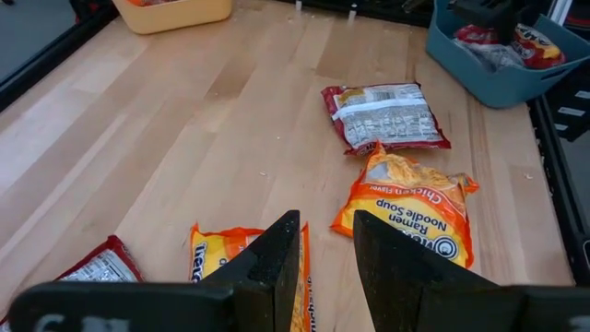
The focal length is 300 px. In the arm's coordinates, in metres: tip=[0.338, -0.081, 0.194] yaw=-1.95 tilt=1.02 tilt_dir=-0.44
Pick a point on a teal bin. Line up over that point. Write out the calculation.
Teal bin: at (502, 88)
Spot straight below the gripper: (289, 328)
Offset right in the image ≈ 0.289 m
Offset up in the image ≈ 0.291 m
Image right, in the arm's axes = (cos(yaw), sin(yaw)) = (cos(-1.95), sin(-1.95)) = (-0.370, -0.929)
Image up, in the arm's axes = (-sin(yaw), cos(yaw)) = (0.929, -0.370)
Move = offset right · image right + offset up · image up = 0.289 · (-0.370, -0.929) + 0.291 · (0.929, -0.370) = (0.163, -0.376) m
Target = tip + move = (0.338, -0.081) + (0.163, -0.376) = (0.501, -0.457) m
Length of the move = √(0.163² + (-0.376)²) = 0.410 m
Lined up before the move (within 0.02 m)? 0.410 ≥ 0.02, so no
